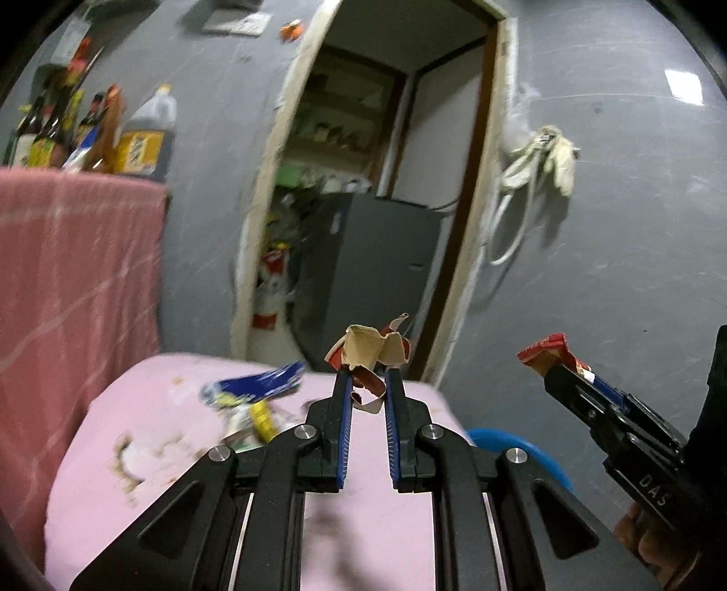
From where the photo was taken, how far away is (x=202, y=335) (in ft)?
2.115

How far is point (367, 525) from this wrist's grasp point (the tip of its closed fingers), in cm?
14.4

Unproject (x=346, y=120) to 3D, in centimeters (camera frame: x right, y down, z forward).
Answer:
(-14.1, -135.9, 171.7)

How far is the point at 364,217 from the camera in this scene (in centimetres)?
107.4

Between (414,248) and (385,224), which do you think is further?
(414,248)

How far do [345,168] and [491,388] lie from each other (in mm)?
1708

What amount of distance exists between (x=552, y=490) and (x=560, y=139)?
0.982 meters

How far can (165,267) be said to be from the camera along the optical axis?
0.545 metres

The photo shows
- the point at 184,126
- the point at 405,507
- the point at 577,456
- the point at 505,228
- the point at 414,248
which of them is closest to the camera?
the point at 405,507

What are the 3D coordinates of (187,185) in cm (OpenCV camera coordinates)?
(-41.4, -28.0, 50.8)

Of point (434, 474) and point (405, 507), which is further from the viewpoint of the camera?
point (405, 507)

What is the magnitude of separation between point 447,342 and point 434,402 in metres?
0.651

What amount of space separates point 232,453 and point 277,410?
25.7 centimetres

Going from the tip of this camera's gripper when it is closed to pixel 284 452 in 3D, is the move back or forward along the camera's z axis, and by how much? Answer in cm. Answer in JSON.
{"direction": "back", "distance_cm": 6.2}

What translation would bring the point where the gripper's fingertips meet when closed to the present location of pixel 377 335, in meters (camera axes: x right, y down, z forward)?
(0.006, -0.021, 0.001)

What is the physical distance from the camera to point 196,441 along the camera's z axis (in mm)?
210

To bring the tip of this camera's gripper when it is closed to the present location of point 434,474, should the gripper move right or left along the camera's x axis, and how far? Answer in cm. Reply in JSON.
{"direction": "right", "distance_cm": 1.9}

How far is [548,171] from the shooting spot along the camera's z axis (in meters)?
0.633

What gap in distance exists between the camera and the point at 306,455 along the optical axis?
0.071 metres

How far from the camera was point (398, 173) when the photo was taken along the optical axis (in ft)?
5.771

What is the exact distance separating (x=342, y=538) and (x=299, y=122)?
2080 millimetres

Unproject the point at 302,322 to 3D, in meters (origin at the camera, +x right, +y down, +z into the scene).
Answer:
(-0.328, 0.087, 1.432)

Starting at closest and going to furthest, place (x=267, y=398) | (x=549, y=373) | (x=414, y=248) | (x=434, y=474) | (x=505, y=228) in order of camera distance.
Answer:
(x=434, y=474) → (x=549, y=373) → (x=267, y=398) → (x=505, y=228) → (x=414, y=248)

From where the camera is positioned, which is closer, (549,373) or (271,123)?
(549,373)

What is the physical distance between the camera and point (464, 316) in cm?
97.0

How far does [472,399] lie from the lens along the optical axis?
3.207ft

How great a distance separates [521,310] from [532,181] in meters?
0.430
